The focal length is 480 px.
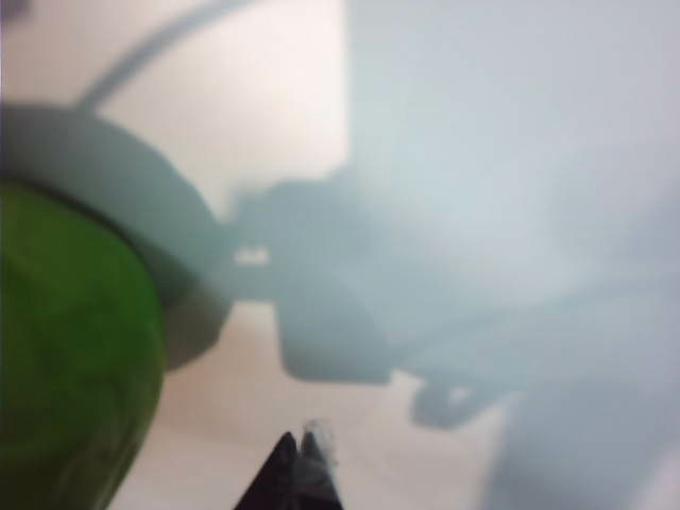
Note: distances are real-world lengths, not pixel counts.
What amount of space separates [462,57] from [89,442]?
0.323ft

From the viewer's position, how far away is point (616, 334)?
13.1 centimetres

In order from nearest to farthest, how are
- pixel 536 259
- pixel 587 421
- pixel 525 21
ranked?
pixel 525 21, pixel 536 259, pixel 587 421

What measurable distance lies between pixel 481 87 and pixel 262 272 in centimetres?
6.7

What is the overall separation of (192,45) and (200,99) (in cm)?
1.0

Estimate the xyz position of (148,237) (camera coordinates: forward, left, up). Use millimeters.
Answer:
(120, 49, 4)

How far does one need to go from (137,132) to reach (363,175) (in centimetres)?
5.0

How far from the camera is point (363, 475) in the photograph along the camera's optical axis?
0.553 ft

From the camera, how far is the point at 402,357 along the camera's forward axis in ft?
0.453

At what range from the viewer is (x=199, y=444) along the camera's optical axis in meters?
0.162

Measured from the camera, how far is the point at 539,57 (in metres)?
0.094

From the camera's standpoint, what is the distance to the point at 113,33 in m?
0.095

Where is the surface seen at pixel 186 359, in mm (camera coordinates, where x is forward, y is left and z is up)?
(141, 47, -31)

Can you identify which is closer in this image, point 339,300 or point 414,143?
point 414,143

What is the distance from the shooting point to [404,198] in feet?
0.365

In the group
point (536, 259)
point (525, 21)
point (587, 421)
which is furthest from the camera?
point (587, 421)

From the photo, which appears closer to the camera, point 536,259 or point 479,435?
point 536,259

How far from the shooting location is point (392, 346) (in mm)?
136

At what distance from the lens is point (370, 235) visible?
0.117 meters

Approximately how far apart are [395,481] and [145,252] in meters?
0.115

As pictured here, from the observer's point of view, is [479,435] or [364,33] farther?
[479,435]

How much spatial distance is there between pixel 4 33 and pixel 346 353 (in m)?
0.108

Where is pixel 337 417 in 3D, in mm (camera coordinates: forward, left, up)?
(153, 3, -52)
